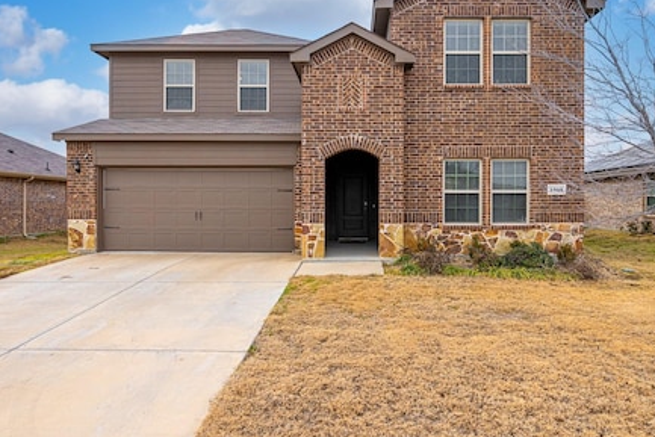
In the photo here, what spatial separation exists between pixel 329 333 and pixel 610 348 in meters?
3.17

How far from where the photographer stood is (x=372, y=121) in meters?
11.0

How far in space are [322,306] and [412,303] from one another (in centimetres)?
138

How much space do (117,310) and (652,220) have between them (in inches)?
800

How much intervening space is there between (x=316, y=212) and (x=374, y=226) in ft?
14.5

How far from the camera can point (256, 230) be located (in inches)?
513

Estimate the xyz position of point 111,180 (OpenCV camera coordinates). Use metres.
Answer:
(-5.71, -1.02, 13.24)

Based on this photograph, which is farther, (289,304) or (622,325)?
(289,304)

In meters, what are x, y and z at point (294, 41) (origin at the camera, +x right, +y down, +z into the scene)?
(-1.04, -5.60, 15.26)

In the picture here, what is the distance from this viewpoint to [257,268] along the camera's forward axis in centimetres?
1064

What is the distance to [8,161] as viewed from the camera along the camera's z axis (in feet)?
62.3

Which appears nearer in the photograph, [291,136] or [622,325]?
[622,325]

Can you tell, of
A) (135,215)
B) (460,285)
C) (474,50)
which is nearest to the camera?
(460,285)

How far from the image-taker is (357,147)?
11095mm

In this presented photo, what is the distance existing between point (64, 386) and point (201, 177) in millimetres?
8835

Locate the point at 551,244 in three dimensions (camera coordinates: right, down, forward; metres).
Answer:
(5.24, 0.59, 11.25)

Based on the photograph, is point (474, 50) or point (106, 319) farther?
point (474, 50)

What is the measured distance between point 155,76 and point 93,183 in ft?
13.3

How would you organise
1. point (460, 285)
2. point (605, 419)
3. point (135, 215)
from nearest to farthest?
point (605, 419)
point (460, 285)
point (135, 215)

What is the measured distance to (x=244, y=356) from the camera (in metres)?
5.33

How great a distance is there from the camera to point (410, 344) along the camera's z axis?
557 centimetres

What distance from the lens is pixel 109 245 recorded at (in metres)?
13.3

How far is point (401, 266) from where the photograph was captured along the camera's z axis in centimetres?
1050
